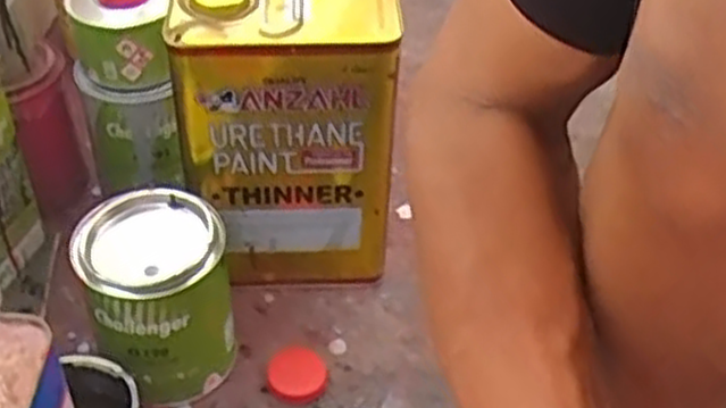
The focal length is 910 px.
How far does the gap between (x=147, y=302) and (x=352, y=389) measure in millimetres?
193

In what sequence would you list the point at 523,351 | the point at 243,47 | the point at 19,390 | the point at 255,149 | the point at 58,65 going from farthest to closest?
the point at 58,65, the point at 255,149, the point at 243,47, the point at 19,390, the point at 523,351

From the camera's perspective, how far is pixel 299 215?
73.3 cm

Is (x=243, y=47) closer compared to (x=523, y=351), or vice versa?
(x=523, y=351)

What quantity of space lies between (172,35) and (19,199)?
0.774ft

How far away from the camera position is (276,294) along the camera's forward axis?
0.787 meters

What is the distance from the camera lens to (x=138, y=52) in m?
0.753

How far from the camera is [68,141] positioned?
879 millimetres

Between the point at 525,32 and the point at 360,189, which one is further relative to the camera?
the point at 360,189

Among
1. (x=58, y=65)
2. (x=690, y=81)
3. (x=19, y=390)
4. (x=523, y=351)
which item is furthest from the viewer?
(x=58, y=65)

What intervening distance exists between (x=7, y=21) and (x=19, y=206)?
0.512ft

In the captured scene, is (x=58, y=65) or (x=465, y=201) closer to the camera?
(x=465, y=201)

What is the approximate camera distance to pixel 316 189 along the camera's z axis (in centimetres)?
71.7

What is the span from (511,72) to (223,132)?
34.7cm

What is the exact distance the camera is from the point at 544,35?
35.6 cm

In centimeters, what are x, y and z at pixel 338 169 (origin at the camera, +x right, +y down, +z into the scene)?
(-2.0, -2.6, 70.5)

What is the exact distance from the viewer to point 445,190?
37.1cm

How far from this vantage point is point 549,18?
35.4cm

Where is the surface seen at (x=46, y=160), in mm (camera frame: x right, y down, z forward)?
(-309, -42, 874)

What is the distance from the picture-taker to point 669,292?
1.117 ft

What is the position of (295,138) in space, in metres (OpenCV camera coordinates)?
(-0.050, -0.049, 0.681)

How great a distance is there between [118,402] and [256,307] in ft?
0.550

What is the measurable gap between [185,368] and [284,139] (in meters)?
0.186
